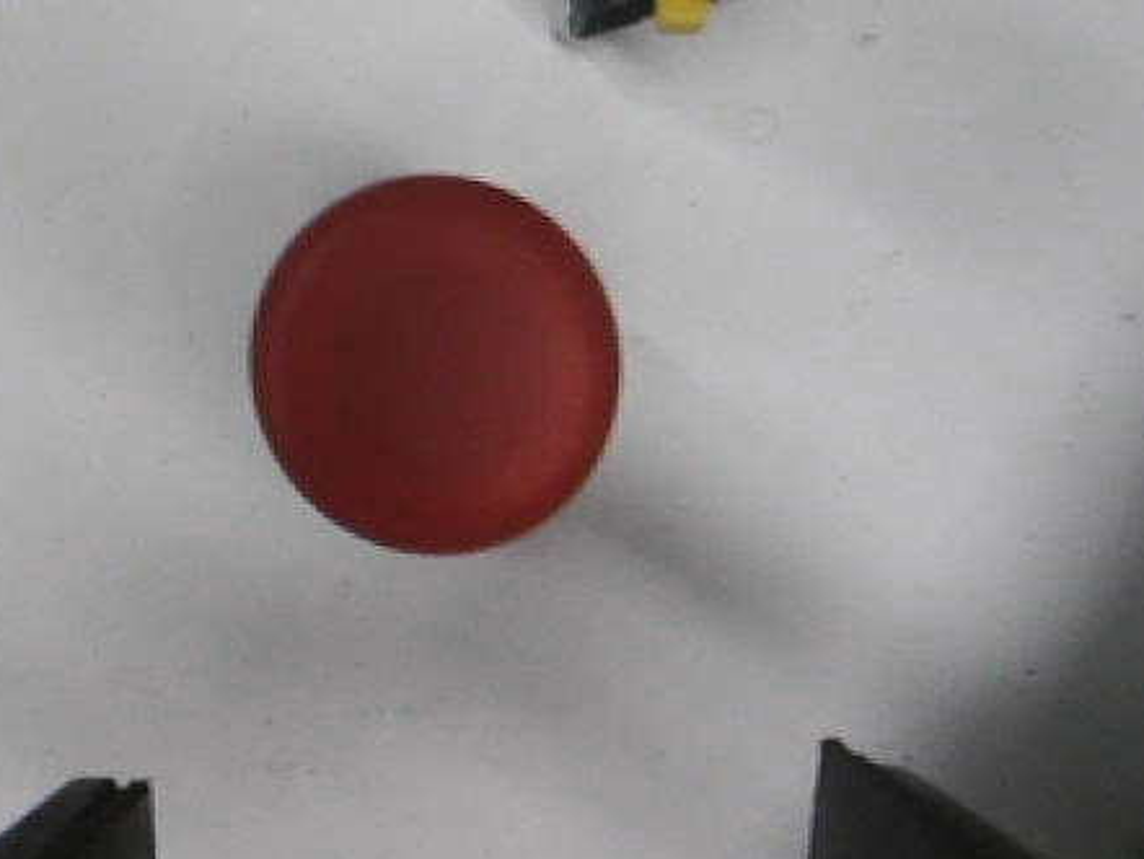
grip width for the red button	0.038 meters
